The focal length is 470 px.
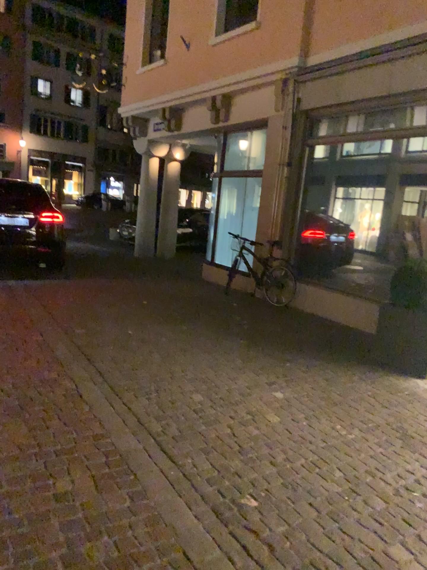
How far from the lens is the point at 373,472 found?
270cm

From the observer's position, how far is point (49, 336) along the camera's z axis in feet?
15.7

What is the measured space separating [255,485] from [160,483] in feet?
1.66

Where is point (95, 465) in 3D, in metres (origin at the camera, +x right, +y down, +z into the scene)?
(-0.64, 1.02, 2.56)

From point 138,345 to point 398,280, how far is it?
264 centimetres

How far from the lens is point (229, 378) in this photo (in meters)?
3.99

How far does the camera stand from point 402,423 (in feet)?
11.0

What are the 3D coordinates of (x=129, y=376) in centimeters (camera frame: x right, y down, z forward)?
(-69, 81, 390)

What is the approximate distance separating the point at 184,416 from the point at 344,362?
6.54ft

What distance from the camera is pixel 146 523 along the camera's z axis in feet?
7.02

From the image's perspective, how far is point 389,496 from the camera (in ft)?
8.13

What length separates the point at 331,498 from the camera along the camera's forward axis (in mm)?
2422

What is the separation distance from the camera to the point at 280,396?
3684mm

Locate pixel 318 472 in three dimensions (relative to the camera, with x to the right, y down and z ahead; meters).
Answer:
(0.60, 1.09, 2.66)

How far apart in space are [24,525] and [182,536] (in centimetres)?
68

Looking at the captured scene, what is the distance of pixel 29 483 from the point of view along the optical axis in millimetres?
2326

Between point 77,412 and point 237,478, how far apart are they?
1.23m
